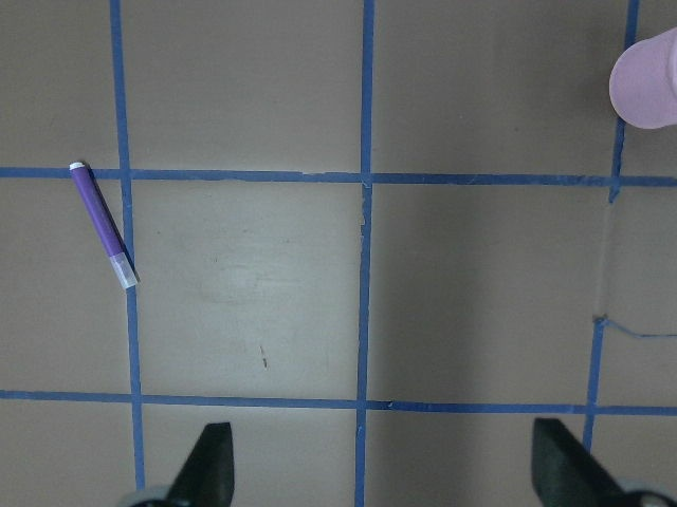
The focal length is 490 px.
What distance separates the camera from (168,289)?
512mm

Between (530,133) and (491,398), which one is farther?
(491,398)

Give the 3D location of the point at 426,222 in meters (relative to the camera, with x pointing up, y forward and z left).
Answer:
(0.033, 0.492, -0.086)

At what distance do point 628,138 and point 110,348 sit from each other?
22.35 inches

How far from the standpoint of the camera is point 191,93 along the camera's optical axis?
480 millimetres

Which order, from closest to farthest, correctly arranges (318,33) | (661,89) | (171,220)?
(661,89)
(318,33)
(171,220)

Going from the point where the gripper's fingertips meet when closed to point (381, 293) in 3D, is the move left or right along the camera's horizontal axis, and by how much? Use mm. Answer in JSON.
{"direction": "right", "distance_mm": 29}

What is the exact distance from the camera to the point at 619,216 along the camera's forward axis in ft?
1.591

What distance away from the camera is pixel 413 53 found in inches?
18.42

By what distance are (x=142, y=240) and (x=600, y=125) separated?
0.468 metres

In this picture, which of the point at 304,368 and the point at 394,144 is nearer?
the point at 394,144

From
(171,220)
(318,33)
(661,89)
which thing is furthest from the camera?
(171,220)

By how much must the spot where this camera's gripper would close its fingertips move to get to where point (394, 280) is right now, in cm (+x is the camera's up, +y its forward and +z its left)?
(3.2, 34.3, -4.2)

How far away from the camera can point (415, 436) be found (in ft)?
1.735

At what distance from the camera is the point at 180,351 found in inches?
20.56

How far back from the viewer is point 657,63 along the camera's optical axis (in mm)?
388

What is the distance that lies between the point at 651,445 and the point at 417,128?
16.47 inches

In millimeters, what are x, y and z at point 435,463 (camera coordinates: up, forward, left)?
(-226, 533, -102)

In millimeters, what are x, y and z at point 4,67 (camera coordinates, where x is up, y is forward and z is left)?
(186, 481, 332)

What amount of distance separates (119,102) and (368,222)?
0.273m

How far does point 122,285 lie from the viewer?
0.511 meters

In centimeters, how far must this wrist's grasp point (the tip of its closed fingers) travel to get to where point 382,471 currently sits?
41.8

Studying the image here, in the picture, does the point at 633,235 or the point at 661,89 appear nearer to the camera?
the point at 661,89

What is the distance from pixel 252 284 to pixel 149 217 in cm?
12.5

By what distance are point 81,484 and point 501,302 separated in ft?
1.658

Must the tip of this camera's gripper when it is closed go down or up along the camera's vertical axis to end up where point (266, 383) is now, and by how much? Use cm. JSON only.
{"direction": "down", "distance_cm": 8.0}

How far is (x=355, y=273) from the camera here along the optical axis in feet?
1.649
